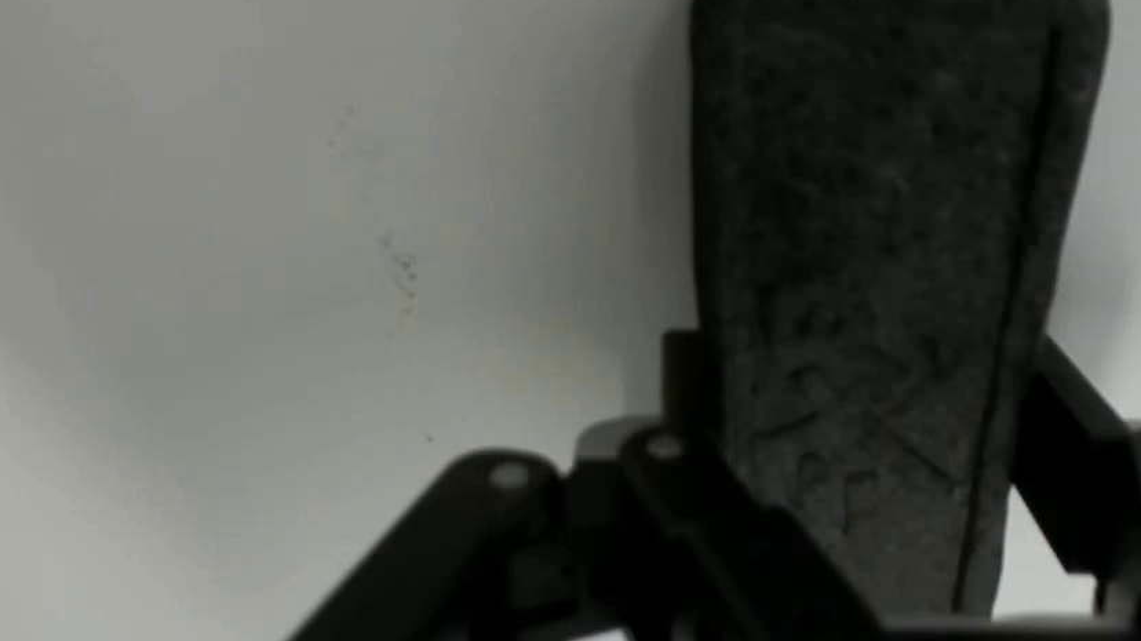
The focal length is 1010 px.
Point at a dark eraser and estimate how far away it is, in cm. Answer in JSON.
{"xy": [881, 167], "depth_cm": 12.9}
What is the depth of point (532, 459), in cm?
12.0
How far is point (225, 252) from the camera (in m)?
0.195
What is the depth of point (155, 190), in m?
0.190
